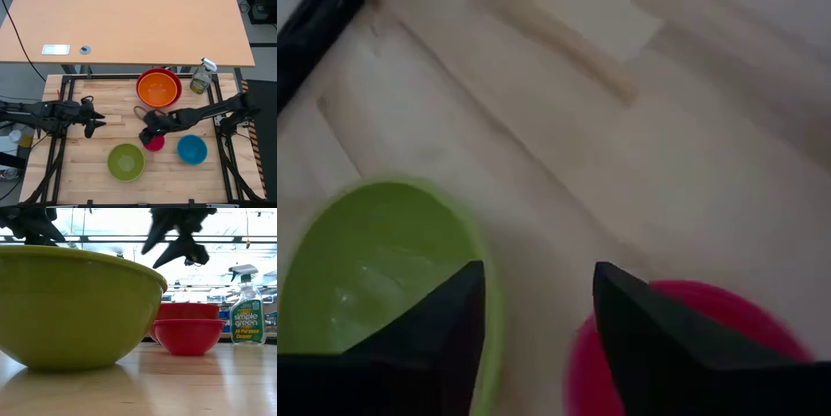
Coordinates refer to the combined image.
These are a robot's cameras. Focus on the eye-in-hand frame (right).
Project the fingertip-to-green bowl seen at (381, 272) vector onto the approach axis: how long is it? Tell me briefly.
Around 6.8 inches to go.

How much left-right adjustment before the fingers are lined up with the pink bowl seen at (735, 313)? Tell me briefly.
About 3.9 inches to the right.

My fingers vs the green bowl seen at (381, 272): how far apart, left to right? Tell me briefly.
Approximately 4.3 inches to the left.

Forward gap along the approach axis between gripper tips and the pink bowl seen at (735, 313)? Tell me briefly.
Around 2.0 inches to go.

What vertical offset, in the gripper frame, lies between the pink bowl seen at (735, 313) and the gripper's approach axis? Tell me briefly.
Go 2.0 inches down.

